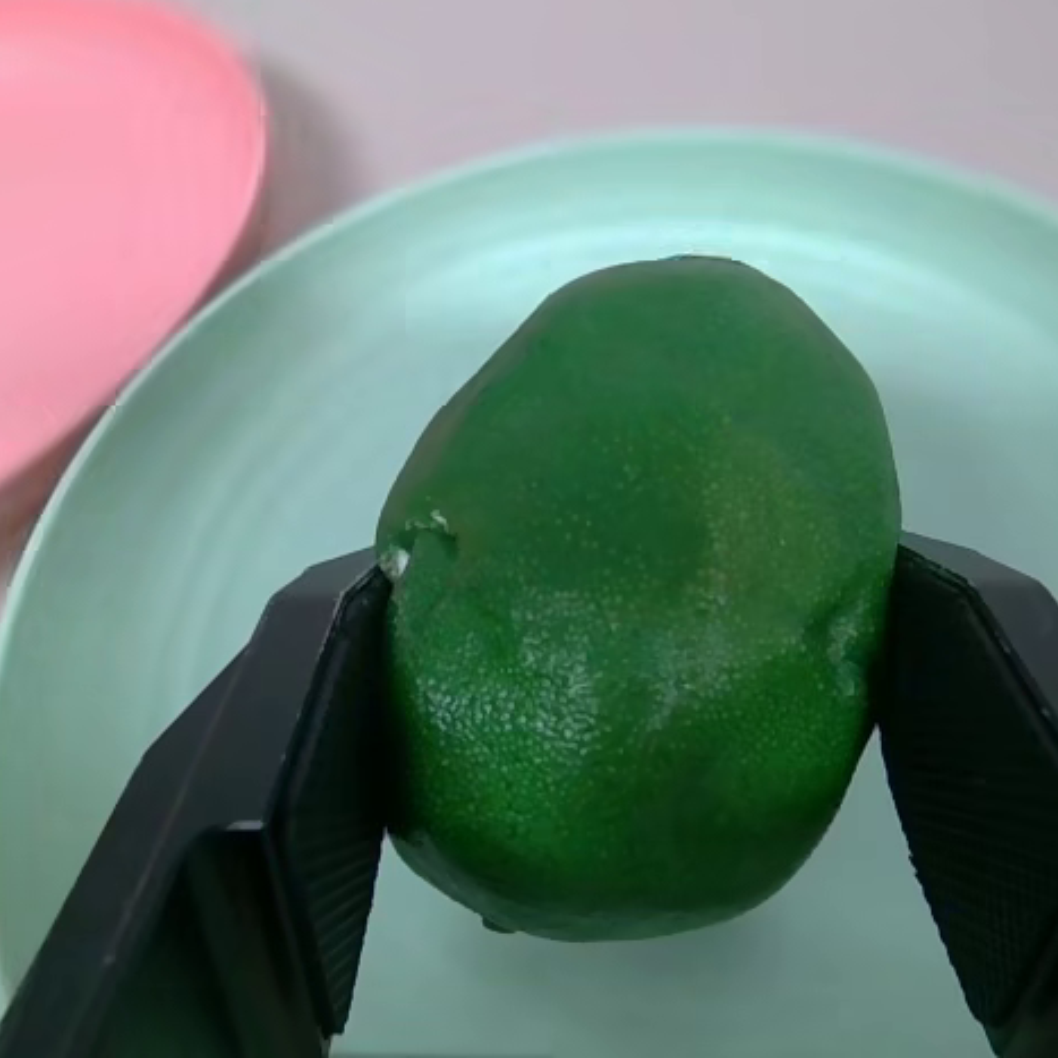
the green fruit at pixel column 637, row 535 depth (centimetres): 7.5
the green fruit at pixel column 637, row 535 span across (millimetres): 47
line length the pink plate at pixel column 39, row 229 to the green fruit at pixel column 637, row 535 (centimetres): 20.7
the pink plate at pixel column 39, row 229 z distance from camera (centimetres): 21.8
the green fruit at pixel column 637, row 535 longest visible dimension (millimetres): 69
